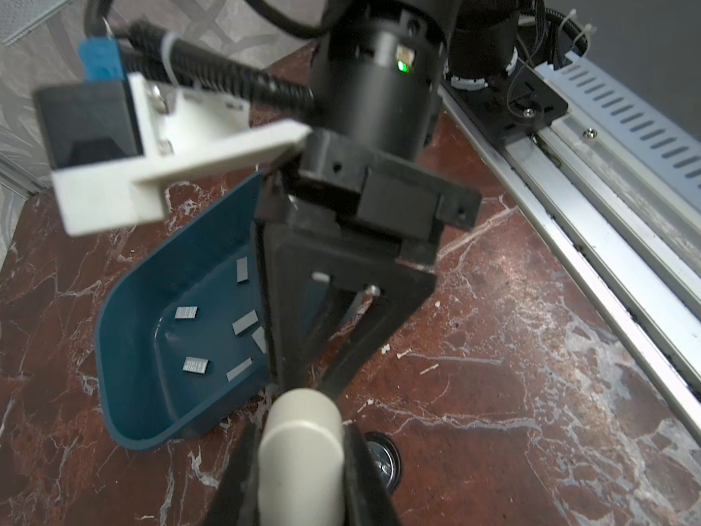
how much further is the point at <564, 81> than the point at <95, 185> from the cam
Measure in mm. Answer in a sentence.

The distance from the camera to the point at <564, 81> minus the distance to the point at <95, 185> comes out to 260 mm.

Looking at this photo, what's the depth of the point at <414, 502> (mm)? Answer in a sentence.

The camera sees the point at <414, 502> at a depth of 234 mm.

Quick check: how far is the point at <297, 142> from the point at <564, 81> (mm)? Answer in a sentence.

The distance separating the point at <297, 142> and the point at <564, 81> is roughly 359 mm.

